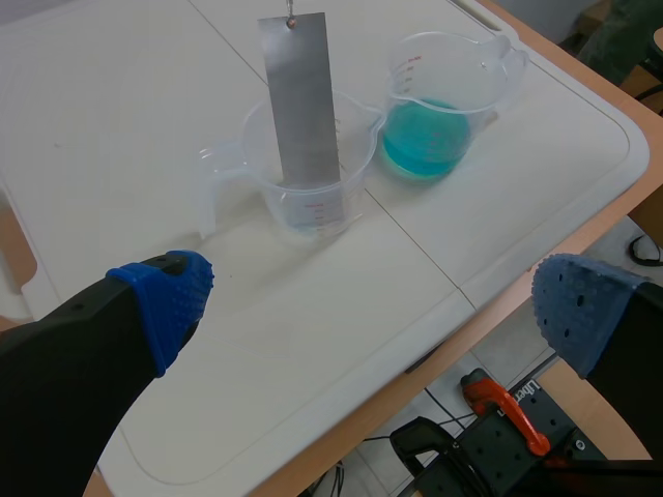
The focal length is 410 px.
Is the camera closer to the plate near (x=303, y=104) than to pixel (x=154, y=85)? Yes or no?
Yes
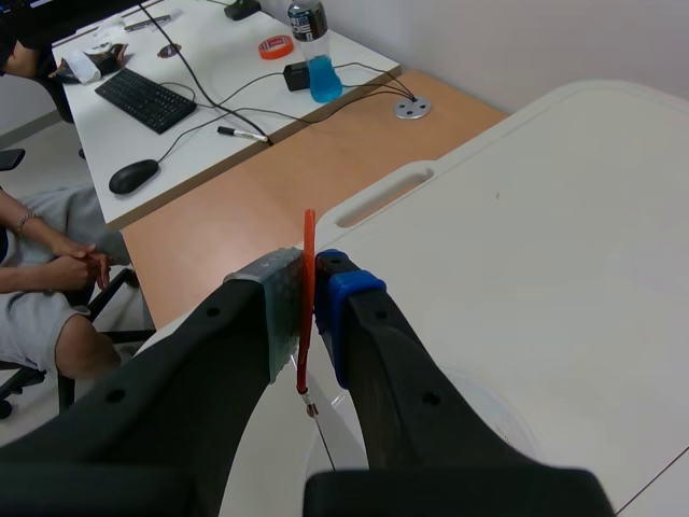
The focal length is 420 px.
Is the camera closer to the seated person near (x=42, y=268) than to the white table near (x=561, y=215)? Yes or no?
No
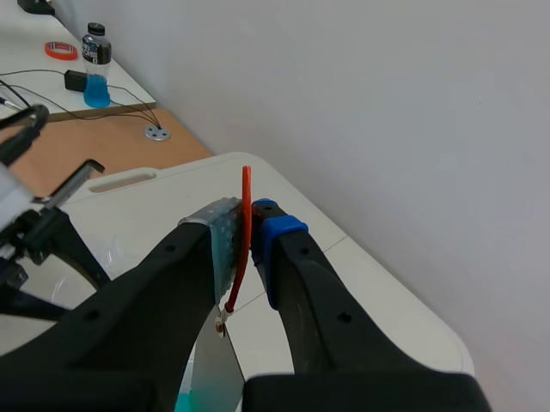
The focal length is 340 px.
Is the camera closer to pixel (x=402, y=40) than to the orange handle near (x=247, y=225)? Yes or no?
No
